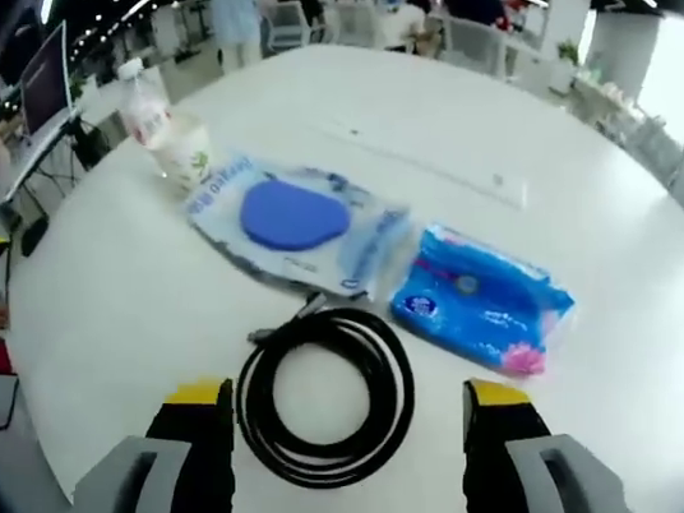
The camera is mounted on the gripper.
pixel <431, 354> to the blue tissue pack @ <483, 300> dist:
5.4 cm
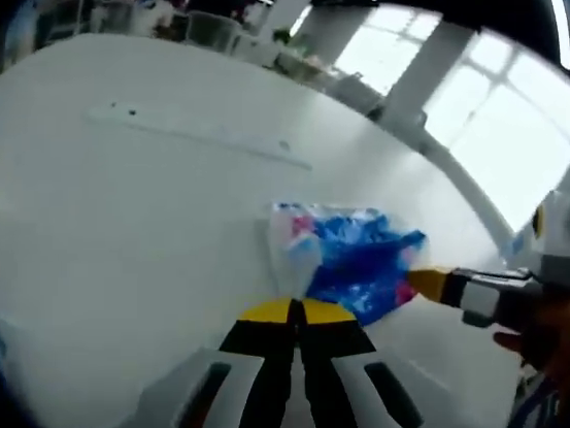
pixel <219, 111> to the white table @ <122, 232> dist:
21.7 cm
